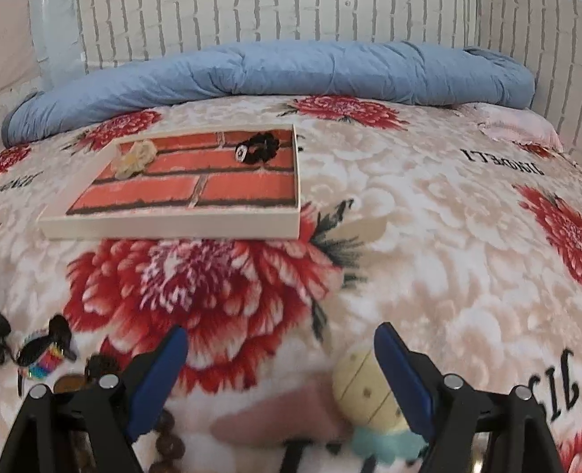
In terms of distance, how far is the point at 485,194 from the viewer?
1.095 feet

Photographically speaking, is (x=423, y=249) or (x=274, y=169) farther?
(x=274, y=169)

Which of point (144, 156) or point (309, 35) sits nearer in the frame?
point (144, 156)

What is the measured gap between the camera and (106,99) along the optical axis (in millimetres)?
608

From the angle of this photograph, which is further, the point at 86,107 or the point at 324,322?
the point at 86,107

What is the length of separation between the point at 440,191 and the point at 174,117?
0.574m

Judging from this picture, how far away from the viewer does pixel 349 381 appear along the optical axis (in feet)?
0.427

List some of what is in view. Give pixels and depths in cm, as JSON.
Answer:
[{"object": "blanket", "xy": [436, 234], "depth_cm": 26.4}]

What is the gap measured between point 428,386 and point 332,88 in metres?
0.747

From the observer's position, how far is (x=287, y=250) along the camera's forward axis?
0.832 feet

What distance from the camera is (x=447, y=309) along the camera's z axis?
0.197 metres

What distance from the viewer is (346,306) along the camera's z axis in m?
0.210

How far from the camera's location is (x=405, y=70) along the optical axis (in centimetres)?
63.2

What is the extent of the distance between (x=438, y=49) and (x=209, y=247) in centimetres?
91.0

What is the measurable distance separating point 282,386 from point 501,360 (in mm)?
175

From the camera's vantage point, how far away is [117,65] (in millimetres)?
871

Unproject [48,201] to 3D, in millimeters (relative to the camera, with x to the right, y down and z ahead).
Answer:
(-394, -63, 316)

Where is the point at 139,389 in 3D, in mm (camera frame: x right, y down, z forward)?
(-46, 46, 65)
